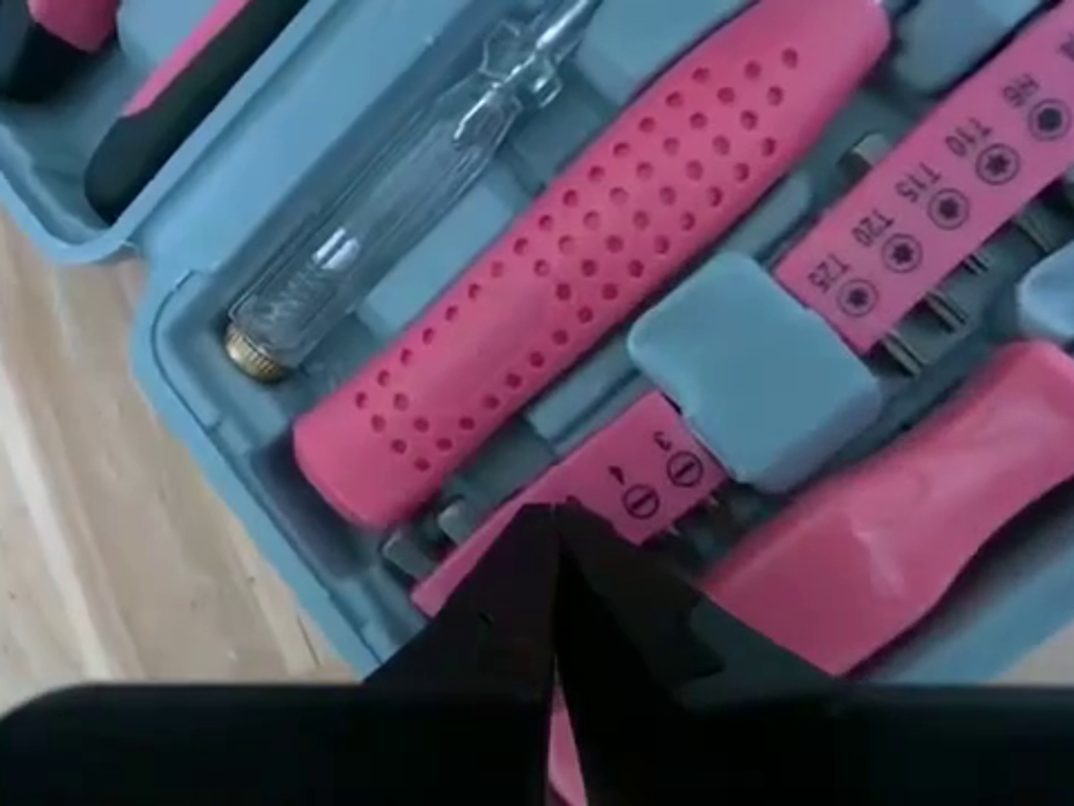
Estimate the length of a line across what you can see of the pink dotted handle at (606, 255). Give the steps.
Actual span ≈ 1.9 cm
Opposite edges: (546, 192), (645, 296)
Span in the image = √((645 − 546)² + (296 − 192)²) = 144 px
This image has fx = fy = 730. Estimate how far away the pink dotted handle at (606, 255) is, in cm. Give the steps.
Depth = focal length × actual span ÷ span in the image = 730 × 1.9 ÷ 144 = 9.6 cm
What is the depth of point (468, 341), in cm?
10.0
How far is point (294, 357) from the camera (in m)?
0.112
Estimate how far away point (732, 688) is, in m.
0.056
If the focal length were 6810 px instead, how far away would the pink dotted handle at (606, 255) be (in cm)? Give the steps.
Depth = focal length × actual span ÷ span in the image = 6810 × 1.9 ÷ 144 = 89.9 cm
